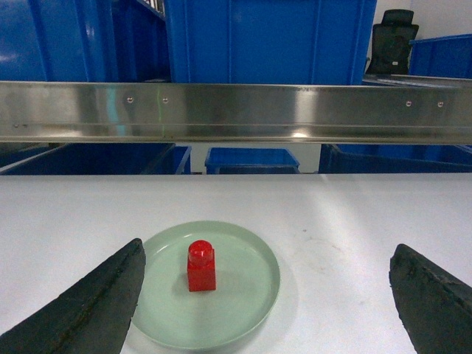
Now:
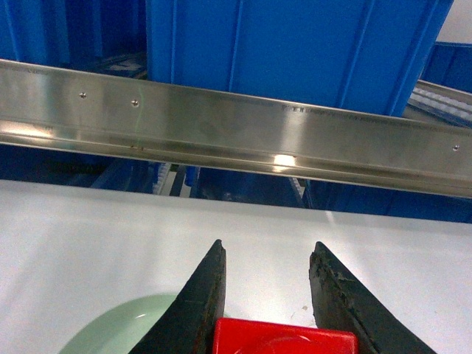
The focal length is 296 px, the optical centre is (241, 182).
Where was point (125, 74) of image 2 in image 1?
[157, 82]
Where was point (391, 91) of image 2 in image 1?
[348, 68]
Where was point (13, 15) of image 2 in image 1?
[86, 54]
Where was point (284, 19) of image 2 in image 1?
[260, 28]
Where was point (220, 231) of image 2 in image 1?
[235, 192]
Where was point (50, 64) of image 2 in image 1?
[107, 81]
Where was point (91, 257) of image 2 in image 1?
[144, 213]
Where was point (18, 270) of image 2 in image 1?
[97, 224]
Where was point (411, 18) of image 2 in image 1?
[349, 15]
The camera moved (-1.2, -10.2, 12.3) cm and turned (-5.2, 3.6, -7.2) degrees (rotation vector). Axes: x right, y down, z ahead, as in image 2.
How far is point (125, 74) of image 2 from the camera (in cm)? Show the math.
Match in image 1: (157, 82)
Lens distortion: small
Without the rotation = (157, 82) rotated by (5.2, -3.6, 7.2) degrees = (149, 37)
Shift in y = 37 - 74 = -37 px
Pixels from centre = 37 - 182 = -145 px
Depth = (focal length × move down - pixels from centre × move ahead) / shift = (296 × (-10.2) - (-145) × 12.3) / (-37) = (-3019.2 - (-1783.5)) / (-37) = -1235.7 / (-37) = 33.4 cm
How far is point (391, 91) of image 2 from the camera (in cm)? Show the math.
Match in image 1: (348, 68)
Lens distortion: small
Without the rotation = (348, 68) rotated by (5.2, -3.6, 7.2) degrees = (346, 53)
Shift in x = 346 - 391 = -45 px
Pixels from centre = 346 - 241 = 105 px
Depth = (focal length × move right - pixels from centre × move ahead) / shift = (296 × (-1.2) - 105 × 12.3) / (-45) = (-355.2 - 1291.5) / (-45) = -1646.7 / (-45) = 36.6 cm
